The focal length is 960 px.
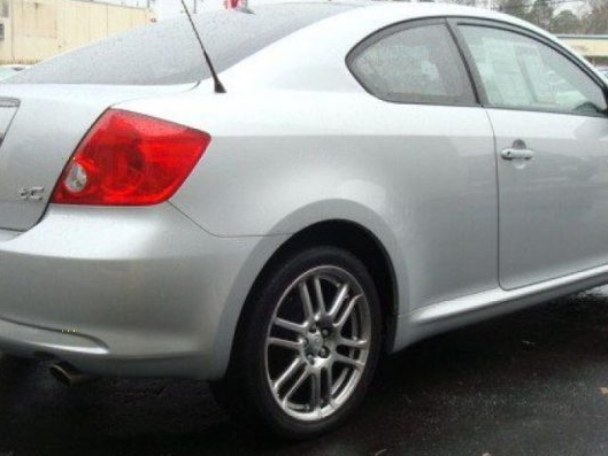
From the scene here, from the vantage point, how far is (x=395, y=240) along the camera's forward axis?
11.6 feet

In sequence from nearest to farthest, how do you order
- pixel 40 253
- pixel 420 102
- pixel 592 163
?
pixel 40 253, pixel 420 102, pixel 592 163

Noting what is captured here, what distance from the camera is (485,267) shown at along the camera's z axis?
3.96 metres

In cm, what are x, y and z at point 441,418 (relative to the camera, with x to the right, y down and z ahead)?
(52, 73, 363)

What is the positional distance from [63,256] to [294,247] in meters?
0.79

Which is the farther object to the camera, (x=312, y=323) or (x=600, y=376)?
(x=600, y=376)

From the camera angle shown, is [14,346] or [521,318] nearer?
[14,346]

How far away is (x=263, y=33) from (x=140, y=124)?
854mm

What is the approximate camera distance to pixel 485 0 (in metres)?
67.3

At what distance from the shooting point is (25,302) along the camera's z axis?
9.62 feet

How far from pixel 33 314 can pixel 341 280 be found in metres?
1.08

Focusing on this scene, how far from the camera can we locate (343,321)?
11.2 feet

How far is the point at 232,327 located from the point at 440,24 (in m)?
1.74

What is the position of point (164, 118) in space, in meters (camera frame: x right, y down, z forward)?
(-0.43, -0.33, 2.95)

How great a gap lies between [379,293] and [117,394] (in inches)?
44.8

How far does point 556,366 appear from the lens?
14.1ft

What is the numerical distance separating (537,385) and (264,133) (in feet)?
5.69

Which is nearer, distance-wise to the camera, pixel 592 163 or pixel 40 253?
pixel 40 253

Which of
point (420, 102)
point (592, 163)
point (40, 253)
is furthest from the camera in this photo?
point (592, 163)

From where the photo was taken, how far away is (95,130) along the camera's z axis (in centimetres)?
294

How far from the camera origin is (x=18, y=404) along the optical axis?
371 cm

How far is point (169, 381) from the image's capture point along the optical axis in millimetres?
4010

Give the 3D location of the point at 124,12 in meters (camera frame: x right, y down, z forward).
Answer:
(-11.50, -13.83, 62.03)
